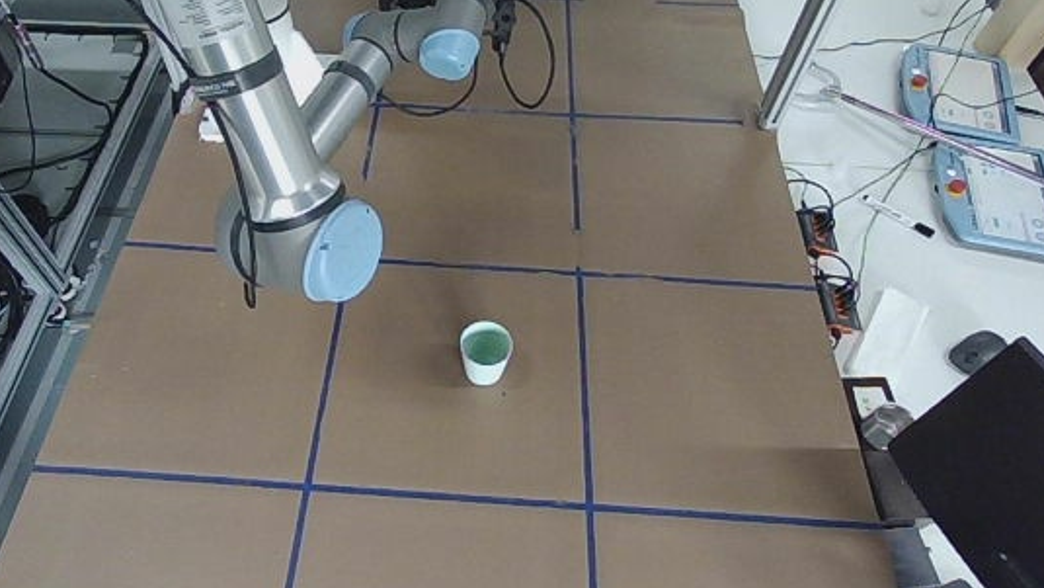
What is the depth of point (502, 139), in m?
1.424
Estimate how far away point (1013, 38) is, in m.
1.652
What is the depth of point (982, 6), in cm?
176.6
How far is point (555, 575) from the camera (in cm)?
95.6
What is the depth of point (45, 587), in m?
0.947
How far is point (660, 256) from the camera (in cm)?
126.3
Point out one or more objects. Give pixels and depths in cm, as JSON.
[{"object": "white paper sheet", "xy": [888, 344], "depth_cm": 126.2}, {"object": "black computer mouse", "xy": [976, 348], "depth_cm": 123.4}, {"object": "black laptop", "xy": [990, 462], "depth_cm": 82.7}]
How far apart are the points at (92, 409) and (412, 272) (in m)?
0.542
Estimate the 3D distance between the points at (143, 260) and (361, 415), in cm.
49.4
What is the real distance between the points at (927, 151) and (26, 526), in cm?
181.2
